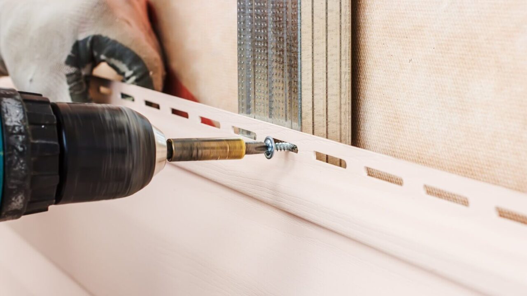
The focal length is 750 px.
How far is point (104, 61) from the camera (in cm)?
43.6
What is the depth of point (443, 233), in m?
0.272
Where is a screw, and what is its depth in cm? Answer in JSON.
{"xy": [276, 147], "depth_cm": 32.8}
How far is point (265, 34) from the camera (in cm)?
34.9
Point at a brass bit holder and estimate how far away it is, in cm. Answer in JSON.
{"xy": [221, 149], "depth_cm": 29.4}
